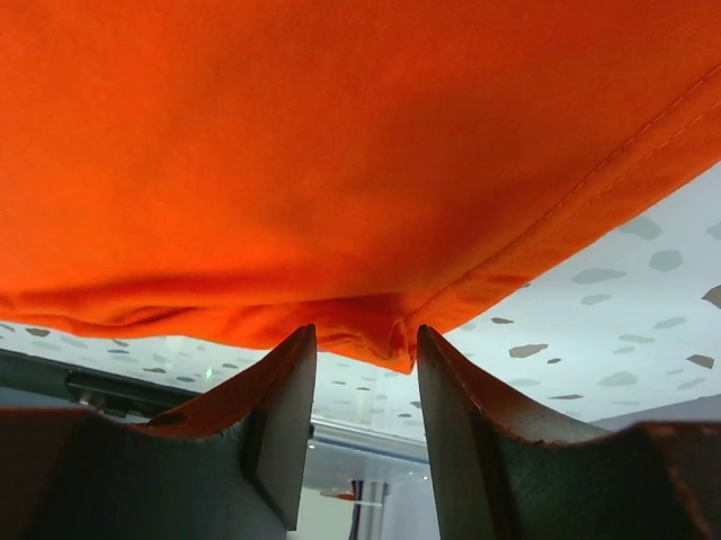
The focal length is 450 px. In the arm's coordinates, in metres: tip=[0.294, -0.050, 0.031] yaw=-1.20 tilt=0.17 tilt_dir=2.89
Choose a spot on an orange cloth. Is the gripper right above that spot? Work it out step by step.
Orange cloth: at (231, 171)
Going straight down, the gripper lands at: (369, 292)
Offset right in the picture: about -0.039 m
Offset up in the picture: about 0.048 m
Picture right, in the arm's axes = (cos(yaw), sin(yaw)) = (cos(-1.20), sin(-1.20)) = (0.362, -0.932)
Picture up, in the arm's axes = (-sin(yaw), cos(yaw)) = (0.932, 0.362)
Move = offset right * picture right + offset up * picture up = -0.039 * (0.362, -0.932) + 0.048 * (0.932, 0.362) = (0.031, 0.054) m
Target = tip + move = (0.294, -0.050) + (0.031, 0.054) = (0.325, 0.004) m
Length of the move = sqrt(0.031^2 + 0.054^2) = 0.062 m
Lined up (within 0.02 m)? 0.062 >= 0.02, so no
